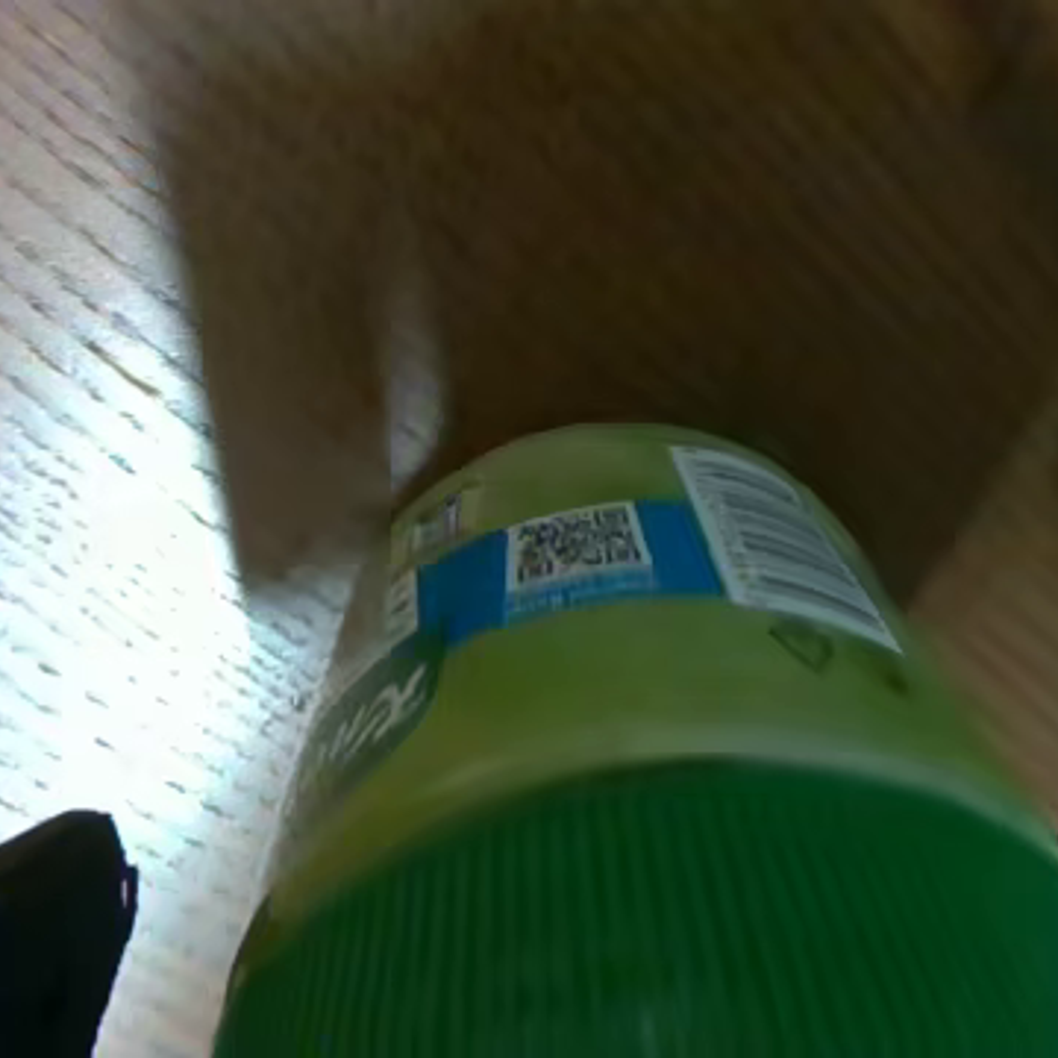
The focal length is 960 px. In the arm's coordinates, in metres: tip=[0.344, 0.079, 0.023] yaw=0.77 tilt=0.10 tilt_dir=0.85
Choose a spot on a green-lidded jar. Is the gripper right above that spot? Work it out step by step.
Green-lidded jar: at (668, 839)
Going straight down, the gripper lands at: (551, 665)
Error right in the image ≈ 0.002 m
Error up in the image ≈ 0.034 m (measured parallel to the ground, though from here the point appears below the landing spot)
Image right, in the arm's axes = (cos(yaw), sin(yaw)) = (cos(0.77), sin(0.77)) = (0.718, 0.696)
Image up, in the arm's axes = (-sin(yaw), cos(yaw)) = (-0.696, 0.718)
Move = error right × image right + error up × image up = 0.002 × (0.718, 0.696) + 0.034 × (-0.696, 0.718) = (-0.022, 0.026) m
Target = tip + move = (0.344, 0.079) + (-0.022, 0.026) = (0.322, 0.105) m
Length of the move = √((-0.022)² + 0.026²) = 0.034 m
Lined up (within 0.02 m)? 0.034 ≥ 0.02, so no
